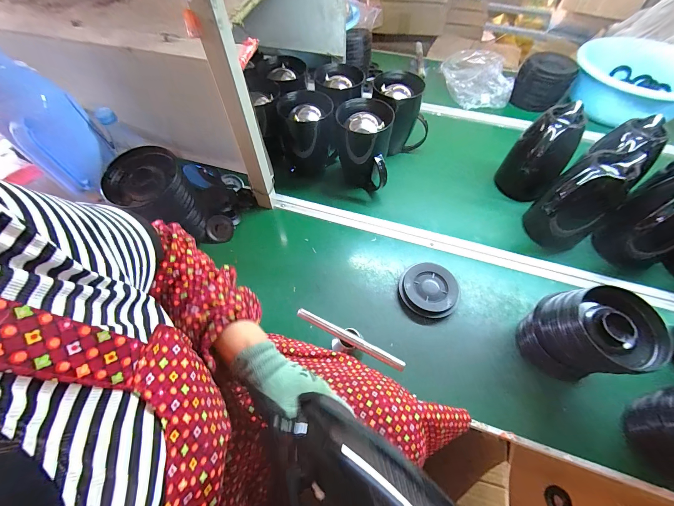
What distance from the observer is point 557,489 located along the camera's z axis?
733 millimetres

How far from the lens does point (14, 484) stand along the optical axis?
0.495 feet

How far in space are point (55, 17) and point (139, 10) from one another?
169 mm

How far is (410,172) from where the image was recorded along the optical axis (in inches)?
31.34

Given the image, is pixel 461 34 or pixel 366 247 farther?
pixel 461 34

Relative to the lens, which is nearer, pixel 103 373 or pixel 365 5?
pixel 103 373

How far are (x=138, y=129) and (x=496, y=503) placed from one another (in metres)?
1.024

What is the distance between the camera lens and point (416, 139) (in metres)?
0.820

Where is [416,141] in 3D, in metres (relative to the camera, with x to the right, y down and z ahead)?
(0.229, -0.322, 0.826)

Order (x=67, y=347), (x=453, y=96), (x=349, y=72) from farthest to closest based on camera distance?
1. (x=453, y=96)
2. (x=349, y=72)
3. (x=67, y=347)

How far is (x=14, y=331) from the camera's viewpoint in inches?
6.35

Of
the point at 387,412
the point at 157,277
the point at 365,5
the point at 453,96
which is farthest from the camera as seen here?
the point at 365,5

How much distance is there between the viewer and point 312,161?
2.552 ft

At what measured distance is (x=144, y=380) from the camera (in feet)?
0.721

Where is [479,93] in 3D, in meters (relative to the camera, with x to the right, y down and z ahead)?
(0.473, -0.531, 0.951)

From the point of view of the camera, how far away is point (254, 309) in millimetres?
388

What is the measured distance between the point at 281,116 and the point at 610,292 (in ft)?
2.309

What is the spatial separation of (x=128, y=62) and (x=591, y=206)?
97.8cm

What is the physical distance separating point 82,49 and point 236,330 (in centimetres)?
63.8

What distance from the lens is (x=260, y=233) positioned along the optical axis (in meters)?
0.691

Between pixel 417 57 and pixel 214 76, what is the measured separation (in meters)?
0.884

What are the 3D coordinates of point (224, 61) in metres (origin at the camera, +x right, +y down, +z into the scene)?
(-0.185, -0.313, 0.468)

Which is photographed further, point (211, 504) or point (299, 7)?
point (299, 7)
